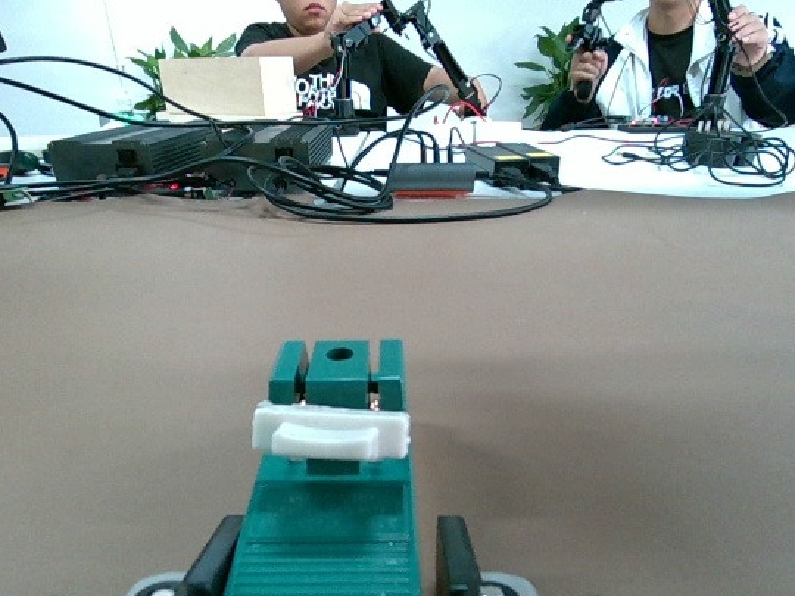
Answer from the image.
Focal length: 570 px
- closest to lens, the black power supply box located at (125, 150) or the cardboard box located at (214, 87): the black power supply box
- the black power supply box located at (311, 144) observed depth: 64.5 cm
